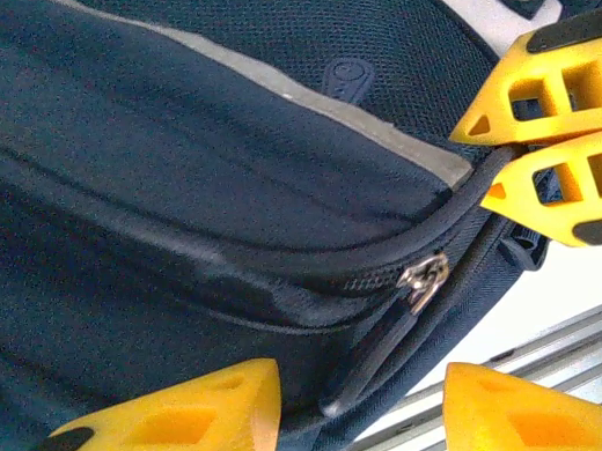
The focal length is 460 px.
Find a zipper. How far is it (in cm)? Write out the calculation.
Pixel: (418, 283)
Endpoints: (324, 414), (442, 252)
Apparent size = sqrt((442 - 324)**2 + (414 - 252)**2) = 200 px
True size ~ 4.6 cm
Depth = focal length * true size / apparent size = 460 * 4.6 / 200 = 10.6 cm
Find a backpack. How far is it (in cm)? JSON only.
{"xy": [233, 179], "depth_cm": 10.3}
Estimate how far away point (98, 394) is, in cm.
10.8
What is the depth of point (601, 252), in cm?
34.6
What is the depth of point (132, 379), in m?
0.108
